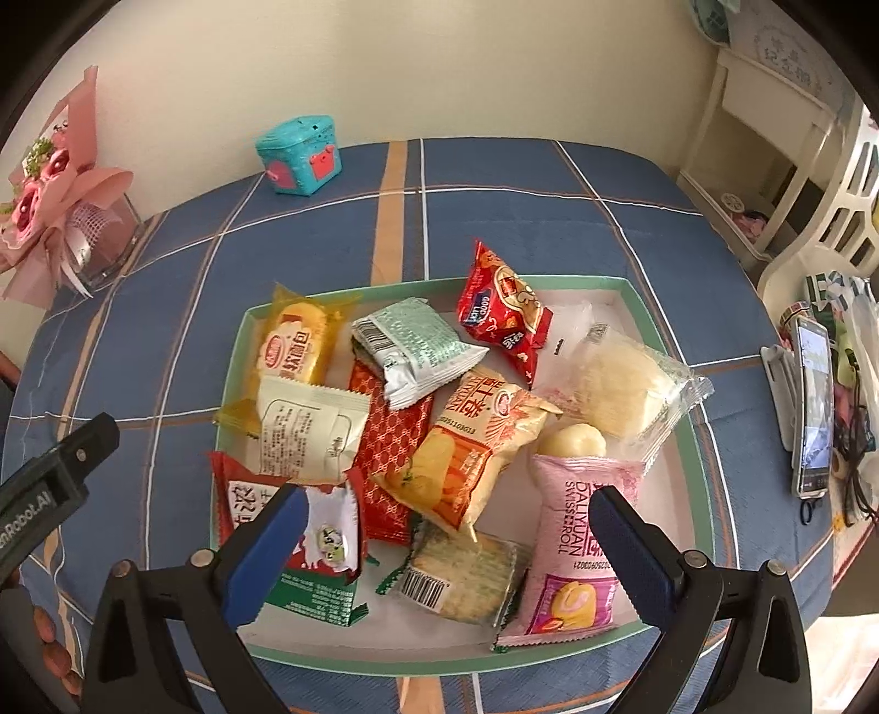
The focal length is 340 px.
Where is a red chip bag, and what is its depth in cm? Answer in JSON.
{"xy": [499, 311], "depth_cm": 18.6}
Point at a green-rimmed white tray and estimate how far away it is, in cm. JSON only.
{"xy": [398, 640], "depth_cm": 15.1}
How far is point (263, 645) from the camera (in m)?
0.139
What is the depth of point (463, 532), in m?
0.137
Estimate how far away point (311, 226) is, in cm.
29.6
